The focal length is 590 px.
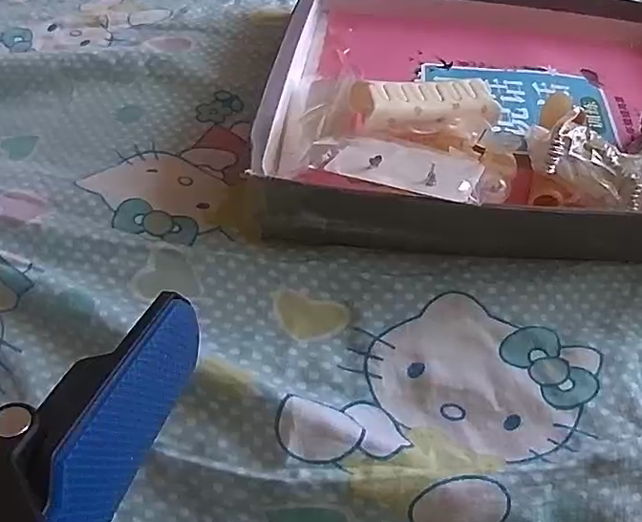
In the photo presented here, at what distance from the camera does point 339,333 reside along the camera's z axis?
0.818 ft

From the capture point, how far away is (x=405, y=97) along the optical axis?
278 mm

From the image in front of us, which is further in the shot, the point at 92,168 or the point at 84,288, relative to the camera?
the point at 92,168

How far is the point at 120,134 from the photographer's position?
323 mm

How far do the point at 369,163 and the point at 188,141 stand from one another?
12.1 cm

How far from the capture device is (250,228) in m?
0.280

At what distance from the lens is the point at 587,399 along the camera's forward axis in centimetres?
22.6

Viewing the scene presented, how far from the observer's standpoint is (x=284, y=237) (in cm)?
27.4

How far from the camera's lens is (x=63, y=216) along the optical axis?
27.5 centimetres

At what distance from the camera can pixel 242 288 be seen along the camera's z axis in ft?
0.850

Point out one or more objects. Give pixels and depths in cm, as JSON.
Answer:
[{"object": "cream hair comb", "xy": [428, 104], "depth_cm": 27.7}, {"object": "Hello Kitty blanket", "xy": [452, 389], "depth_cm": 23.4}, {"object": "earring card", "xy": [396, 164], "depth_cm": 25.0}, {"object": "shallow grey box", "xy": [528, 232], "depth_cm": 25.0}]

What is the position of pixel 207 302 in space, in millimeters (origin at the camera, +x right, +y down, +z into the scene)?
(-49, 19, 254)

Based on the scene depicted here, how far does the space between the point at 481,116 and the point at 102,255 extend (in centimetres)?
19.5

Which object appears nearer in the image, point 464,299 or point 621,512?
point 621,512

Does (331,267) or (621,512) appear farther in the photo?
(331,267)

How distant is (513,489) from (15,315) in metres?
0.218

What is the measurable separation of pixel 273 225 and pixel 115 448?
188 mm

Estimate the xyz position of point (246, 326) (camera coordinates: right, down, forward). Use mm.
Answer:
(-32, 28, 250)
